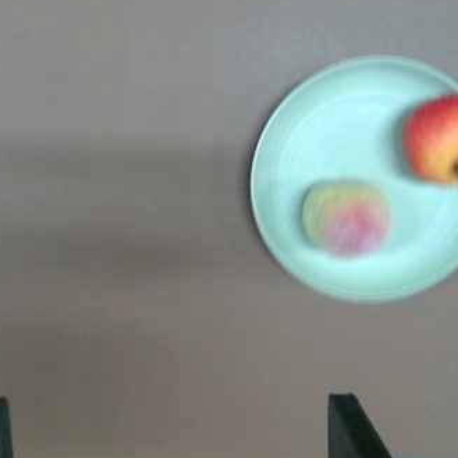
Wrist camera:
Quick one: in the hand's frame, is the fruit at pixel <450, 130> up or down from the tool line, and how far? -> up: 9.1 cm
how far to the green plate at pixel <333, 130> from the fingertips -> ~39.3 cm
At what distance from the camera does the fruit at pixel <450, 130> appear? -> ~43.4 cm
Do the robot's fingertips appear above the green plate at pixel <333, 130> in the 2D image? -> no
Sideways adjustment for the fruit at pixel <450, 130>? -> right: 21.2 cm
